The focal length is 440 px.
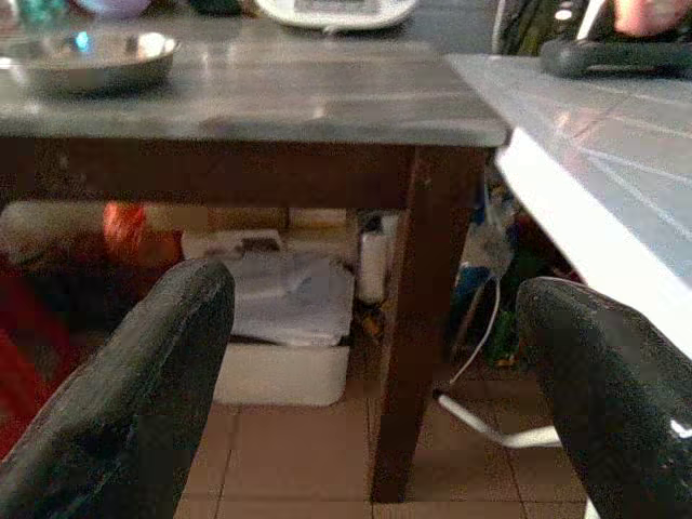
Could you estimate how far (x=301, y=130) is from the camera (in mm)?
344

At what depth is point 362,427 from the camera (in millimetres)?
907

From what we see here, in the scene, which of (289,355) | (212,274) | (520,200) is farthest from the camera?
(289,355)

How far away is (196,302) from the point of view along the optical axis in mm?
78

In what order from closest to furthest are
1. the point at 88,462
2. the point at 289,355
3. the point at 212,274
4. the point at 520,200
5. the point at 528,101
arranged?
the point at 88,462, the point at 212,274, the point at 520,200, the point at 528,101, the point at 289,355

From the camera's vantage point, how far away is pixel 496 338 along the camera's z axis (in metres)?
1.007

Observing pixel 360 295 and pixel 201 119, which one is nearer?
pixel 201 119

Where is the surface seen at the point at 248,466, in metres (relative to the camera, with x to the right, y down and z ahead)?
(-0.194, 0.395, 0.827)

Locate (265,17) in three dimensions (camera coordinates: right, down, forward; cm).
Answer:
(-14.9, -42.2, 76.5)

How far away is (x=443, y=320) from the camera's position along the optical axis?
482 millimetres

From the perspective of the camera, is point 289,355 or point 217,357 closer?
point 217,357

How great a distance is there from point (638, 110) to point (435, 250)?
0.223 m

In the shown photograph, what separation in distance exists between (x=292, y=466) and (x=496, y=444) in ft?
1.353

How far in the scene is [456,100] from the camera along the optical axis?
403 millimetres

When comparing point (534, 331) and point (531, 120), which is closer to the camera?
point (534, 331)

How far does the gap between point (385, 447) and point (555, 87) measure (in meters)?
0.533

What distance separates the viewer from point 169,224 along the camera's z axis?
913mm

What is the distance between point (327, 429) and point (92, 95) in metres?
0.741

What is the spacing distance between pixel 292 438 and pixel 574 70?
2.572ft

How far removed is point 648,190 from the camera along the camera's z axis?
25.9 cm

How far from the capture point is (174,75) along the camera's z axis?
1.421 ft

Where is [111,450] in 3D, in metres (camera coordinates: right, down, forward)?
(-0.031, 0.025, 0.056)

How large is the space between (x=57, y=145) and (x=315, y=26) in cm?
42.8
